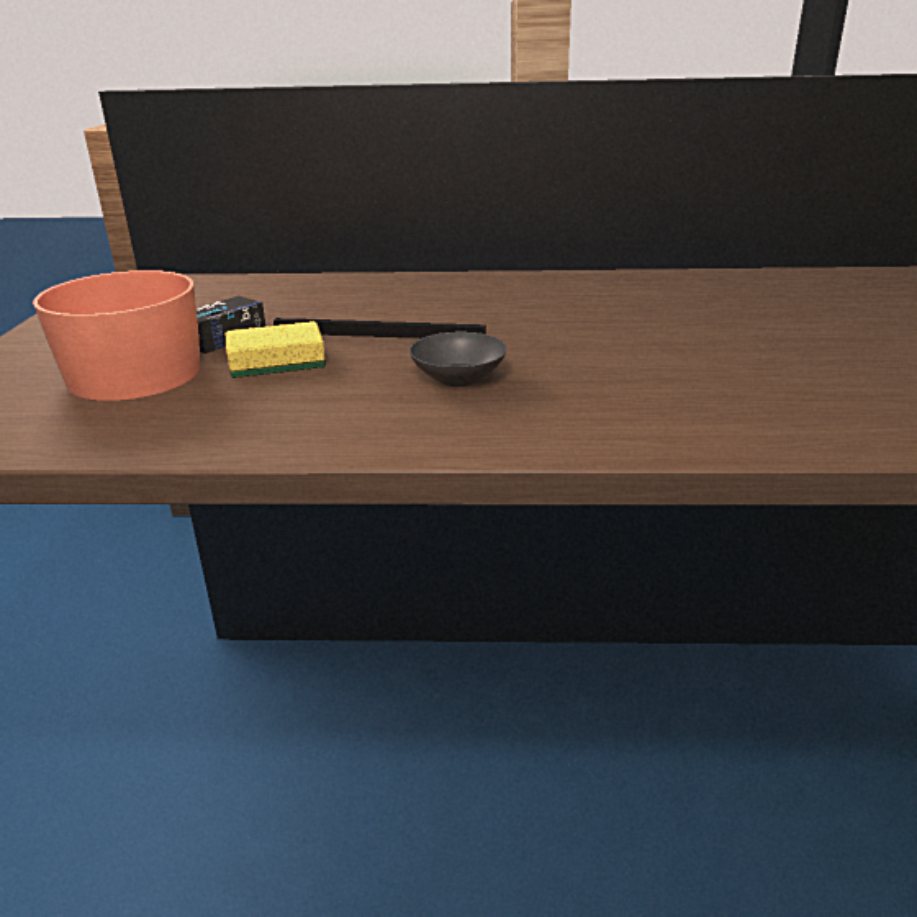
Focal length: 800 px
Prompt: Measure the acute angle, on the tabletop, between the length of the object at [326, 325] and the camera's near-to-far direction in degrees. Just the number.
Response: 80

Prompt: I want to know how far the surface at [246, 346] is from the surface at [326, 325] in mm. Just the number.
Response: 118

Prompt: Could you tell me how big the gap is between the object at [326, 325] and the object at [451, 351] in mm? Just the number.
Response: 59

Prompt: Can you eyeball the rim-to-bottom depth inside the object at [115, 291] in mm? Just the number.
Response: 71

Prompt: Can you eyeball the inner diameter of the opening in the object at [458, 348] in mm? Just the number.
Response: 85

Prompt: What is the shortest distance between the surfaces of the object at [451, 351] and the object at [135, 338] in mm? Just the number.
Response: 200

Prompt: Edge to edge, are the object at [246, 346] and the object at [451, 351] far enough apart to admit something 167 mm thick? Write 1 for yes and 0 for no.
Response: 0

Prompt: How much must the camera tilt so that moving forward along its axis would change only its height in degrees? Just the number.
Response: 61

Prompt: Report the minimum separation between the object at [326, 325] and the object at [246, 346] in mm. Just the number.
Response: 35

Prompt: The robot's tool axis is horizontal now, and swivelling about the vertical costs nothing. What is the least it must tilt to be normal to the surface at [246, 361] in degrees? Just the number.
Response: 2

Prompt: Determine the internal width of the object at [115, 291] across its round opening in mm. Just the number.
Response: 128

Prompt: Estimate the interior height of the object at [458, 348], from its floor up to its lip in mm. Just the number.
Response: 24

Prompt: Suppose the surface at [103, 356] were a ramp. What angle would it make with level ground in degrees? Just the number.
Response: 85

